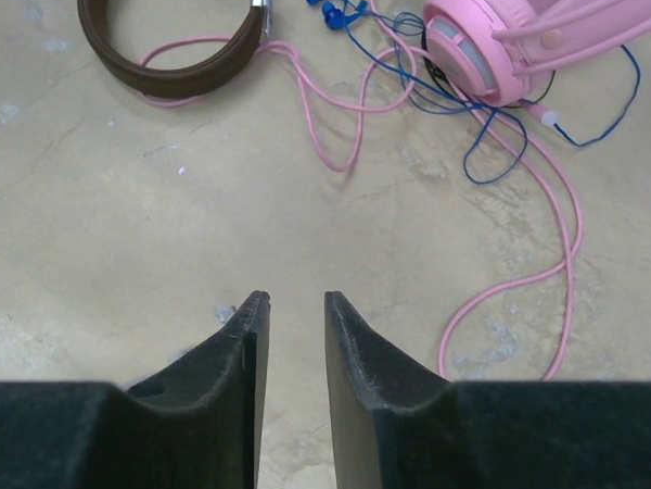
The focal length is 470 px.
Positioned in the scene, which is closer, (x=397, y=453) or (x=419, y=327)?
(x=397, y=453)

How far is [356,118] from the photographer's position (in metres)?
0.393

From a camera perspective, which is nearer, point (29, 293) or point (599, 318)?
point (29, 293)

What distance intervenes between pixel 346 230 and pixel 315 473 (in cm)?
17.9

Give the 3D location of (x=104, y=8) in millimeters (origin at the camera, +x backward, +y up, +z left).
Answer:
(-382, 196, 184)

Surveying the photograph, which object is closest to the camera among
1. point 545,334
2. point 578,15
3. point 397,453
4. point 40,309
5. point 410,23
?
point 397,453

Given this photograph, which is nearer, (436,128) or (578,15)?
(578,15)

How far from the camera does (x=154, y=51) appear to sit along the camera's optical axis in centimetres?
38.8

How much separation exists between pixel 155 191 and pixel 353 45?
0.208 m

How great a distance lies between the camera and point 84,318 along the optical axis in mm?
340

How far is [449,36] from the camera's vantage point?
0.330m

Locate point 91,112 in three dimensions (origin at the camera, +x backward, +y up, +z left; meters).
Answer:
(-0.375, 0.108, 0.191)

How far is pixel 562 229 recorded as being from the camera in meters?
0.382

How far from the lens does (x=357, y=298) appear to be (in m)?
0.360

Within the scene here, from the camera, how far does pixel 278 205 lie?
0.371m

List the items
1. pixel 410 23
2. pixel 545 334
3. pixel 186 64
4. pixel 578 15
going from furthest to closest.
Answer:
pixel 410 23 → pixel 186 64 → pixel 545 334 → pixel 578 15

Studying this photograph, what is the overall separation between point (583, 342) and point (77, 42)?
475mm

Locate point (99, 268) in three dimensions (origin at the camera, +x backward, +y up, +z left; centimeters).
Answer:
(-34.8, -1.9, 17.2)

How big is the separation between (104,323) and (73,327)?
23mm

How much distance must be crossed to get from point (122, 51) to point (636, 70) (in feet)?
1.459

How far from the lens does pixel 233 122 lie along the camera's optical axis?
15.09 inches

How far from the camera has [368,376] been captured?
0.265 feet

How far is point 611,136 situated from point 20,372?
505 mm
